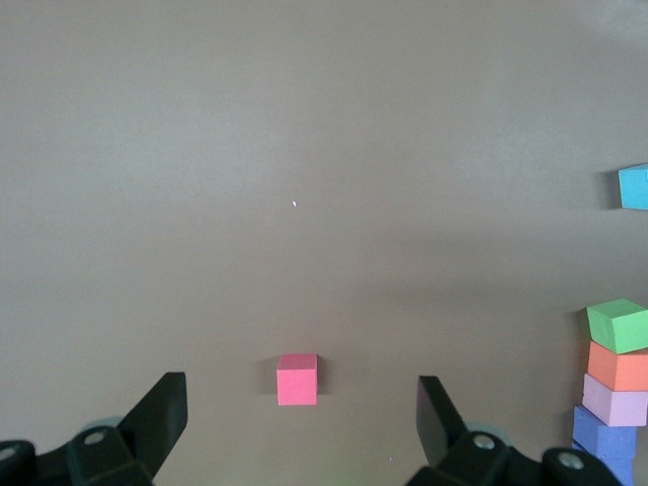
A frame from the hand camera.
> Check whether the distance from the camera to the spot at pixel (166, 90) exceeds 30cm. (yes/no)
yes
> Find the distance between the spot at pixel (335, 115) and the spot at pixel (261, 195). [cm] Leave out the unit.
16.9
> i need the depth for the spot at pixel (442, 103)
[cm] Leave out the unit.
60.6
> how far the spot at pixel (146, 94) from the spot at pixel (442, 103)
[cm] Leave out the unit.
45.6
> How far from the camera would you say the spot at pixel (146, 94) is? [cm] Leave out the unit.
59.5
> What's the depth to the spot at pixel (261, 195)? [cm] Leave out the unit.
62.1
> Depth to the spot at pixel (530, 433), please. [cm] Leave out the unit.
69.0
